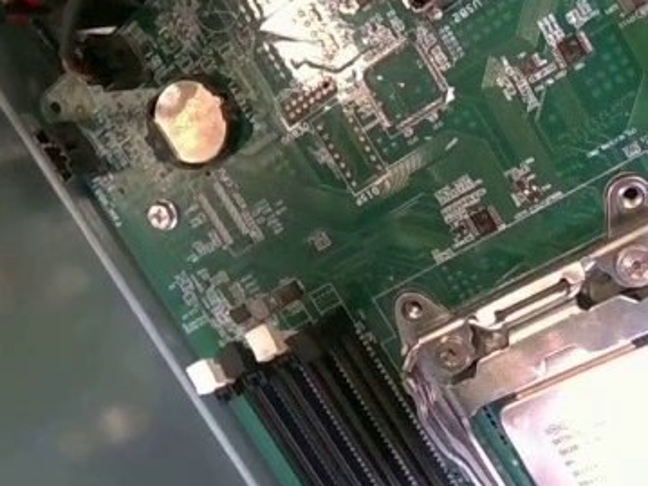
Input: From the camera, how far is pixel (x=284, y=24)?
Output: ~16.5 cm
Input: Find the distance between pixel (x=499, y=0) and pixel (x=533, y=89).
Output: ~1.9 cm
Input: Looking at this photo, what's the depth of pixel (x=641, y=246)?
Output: ~14.2 cm
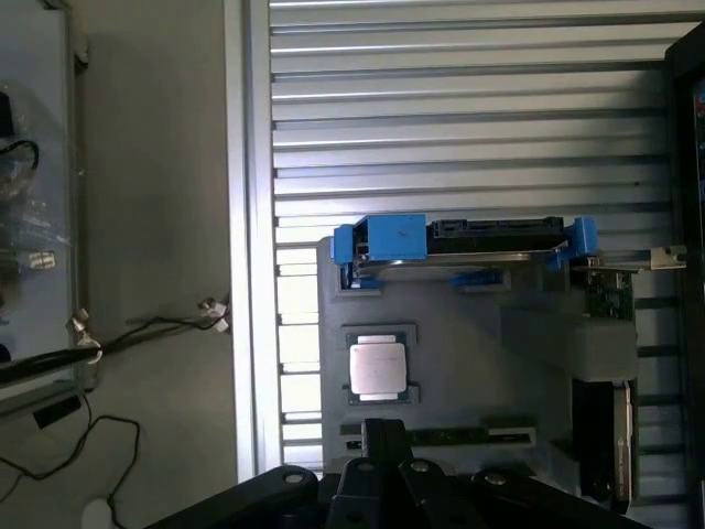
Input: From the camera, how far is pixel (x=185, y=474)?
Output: ~112.3 cm
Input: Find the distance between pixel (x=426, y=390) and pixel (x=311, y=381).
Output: ~9.1 cm
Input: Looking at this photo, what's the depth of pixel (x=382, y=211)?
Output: ~35.3 cm
